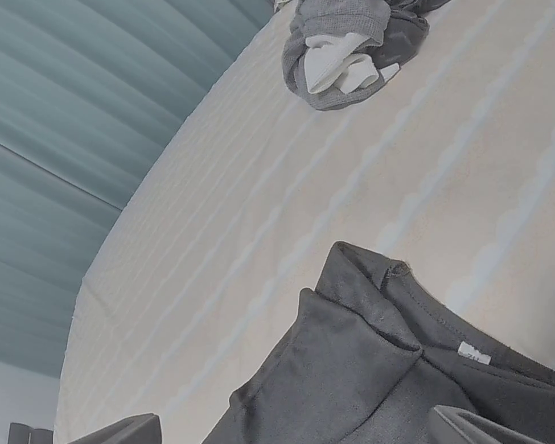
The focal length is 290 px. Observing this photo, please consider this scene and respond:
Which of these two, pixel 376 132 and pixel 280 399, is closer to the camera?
pixel 280 399

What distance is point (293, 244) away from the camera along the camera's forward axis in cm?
30.7

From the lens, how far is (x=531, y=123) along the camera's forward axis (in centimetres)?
18.3

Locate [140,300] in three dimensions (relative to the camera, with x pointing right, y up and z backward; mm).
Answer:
(-281, -153, -558)

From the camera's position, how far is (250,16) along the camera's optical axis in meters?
1.32

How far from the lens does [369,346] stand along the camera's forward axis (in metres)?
0.18

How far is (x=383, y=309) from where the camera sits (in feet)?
0.62

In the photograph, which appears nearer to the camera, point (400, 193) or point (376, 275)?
point (376, 275)

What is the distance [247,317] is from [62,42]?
1489mm

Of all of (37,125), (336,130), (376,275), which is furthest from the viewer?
(37,125)

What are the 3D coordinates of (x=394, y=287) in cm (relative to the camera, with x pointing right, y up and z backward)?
(8.2, -4.4, -19.5)

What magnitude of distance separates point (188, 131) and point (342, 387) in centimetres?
101.2

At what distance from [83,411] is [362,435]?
0.72 meters

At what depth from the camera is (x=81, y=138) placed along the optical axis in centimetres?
126.7

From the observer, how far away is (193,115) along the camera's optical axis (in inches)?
44.36

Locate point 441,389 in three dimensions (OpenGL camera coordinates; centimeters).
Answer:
(9.4, -9.2, -13.6)

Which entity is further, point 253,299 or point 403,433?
point 253,299

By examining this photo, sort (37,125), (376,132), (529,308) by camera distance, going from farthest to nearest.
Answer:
(37,125), (376,132), (529,308)

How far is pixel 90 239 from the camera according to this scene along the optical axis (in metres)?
1.50

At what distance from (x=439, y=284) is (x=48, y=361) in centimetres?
263.2

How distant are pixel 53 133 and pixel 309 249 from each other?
1.50 metres

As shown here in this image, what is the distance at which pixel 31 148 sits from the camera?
1.18m

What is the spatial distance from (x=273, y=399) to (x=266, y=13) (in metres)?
1.63
